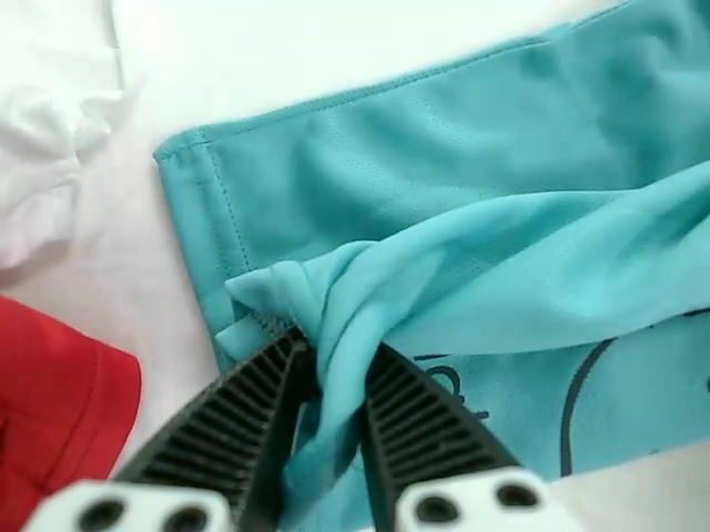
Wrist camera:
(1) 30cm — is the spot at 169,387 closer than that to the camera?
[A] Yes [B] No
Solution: [A] Yes
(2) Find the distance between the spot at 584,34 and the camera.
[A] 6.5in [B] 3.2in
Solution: [A] 6.5in
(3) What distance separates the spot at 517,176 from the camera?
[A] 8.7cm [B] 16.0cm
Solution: [B] 16.0cm
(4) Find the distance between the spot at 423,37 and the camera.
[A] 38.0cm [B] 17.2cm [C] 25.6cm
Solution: [B] 17.2cm
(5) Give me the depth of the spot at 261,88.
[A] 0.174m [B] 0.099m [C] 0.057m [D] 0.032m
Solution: [A] 0.174m
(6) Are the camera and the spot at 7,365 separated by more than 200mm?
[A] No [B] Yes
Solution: [A] No
